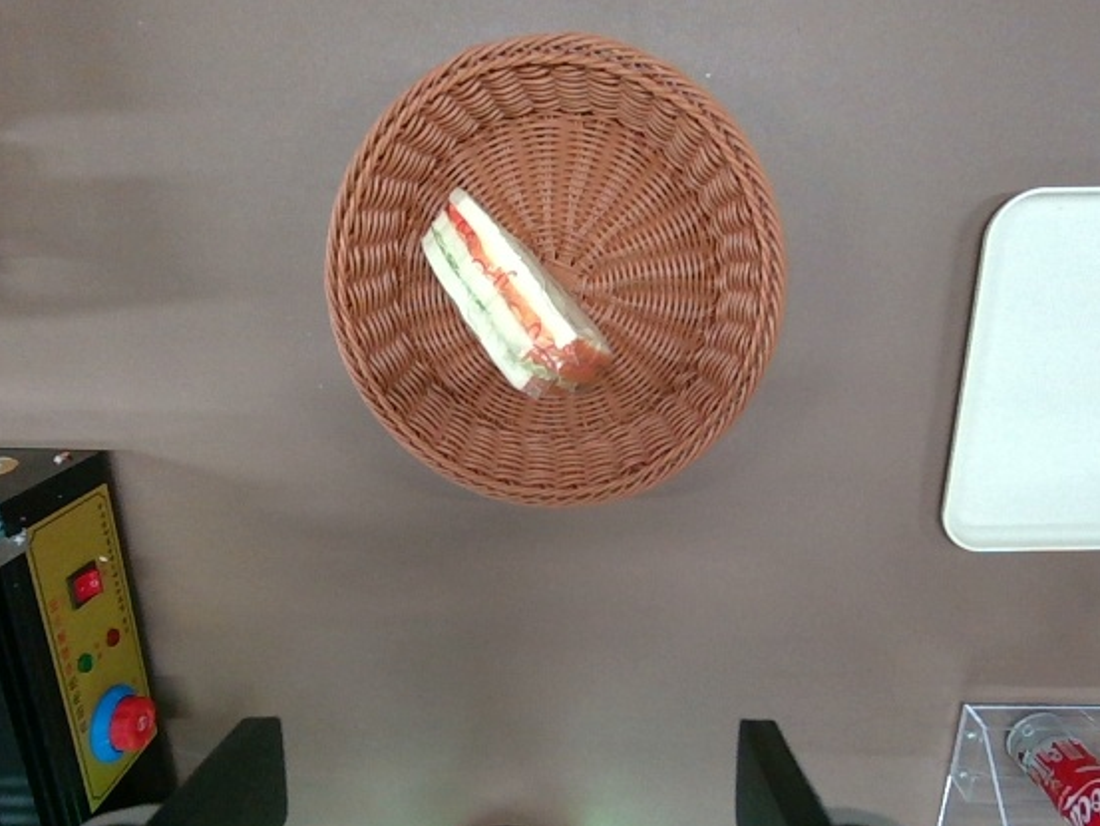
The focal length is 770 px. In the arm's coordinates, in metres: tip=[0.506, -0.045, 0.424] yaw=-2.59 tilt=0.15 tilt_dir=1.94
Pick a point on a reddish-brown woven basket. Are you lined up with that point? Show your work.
Reddish-brown woven basket: pixel (589, 146)
Going straight down, the gripper lands at: (568, 383)
Error right in the image ≈ 0.014 m
Error up in the image ≈ 0.153 m
Image right, in the arm's axes = (cos(yaw), sin(yaw)) = (cos(-2.59), sin(-2.59)) = (-0.852, -0.524)
Image up, in the arm's axes = (-sin(yaw), cos(yaw)) = (0.524, -0.852)
Move = error right × image right + error up × image up = 0.014 × (-0.852, -0.524) + 0.153 × (0.524, -0.852) = (0.068, -0.138) m
Target = tip + move = (0.506, -0.045) + (0.068, -0.138) = (0.574, -0.183) m
Distance to move = √(0.068² + (-0.138)²) = 0.154 m
Lined up (within 0.02 m)? 0.154 ≥ 0.02, so no
